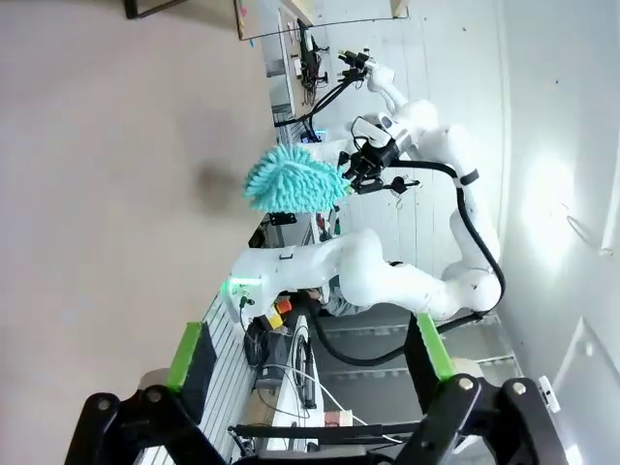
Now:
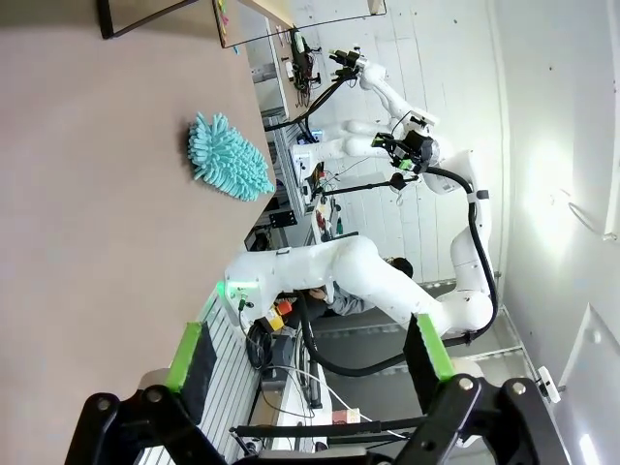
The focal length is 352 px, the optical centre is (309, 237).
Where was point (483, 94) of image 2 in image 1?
[487, 103]
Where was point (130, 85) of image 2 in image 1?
[149, 70]
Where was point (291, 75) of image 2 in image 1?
[299, 72]
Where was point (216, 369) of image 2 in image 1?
[215, 368]
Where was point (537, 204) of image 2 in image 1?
[535, 216]
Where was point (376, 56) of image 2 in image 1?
[383, 59]
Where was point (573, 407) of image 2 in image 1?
[561, 418]
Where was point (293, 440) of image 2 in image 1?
[287, 440]
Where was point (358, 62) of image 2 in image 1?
[367, 64]
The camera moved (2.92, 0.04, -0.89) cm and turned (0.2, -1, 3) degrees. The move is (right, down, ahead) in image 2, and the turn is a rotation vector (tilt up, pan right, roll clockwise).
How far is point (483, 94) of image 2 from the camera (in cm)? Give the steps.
Same point in image 1: (487, 103)
Lens distortion: too large to triangulate
Depth ~ 324.0 cm
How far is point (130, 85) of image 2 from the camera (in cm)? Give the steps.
Same point in image 1: (149, 70)
Lens distortion: too large to triangulate
Depth ~ 37.6 cm
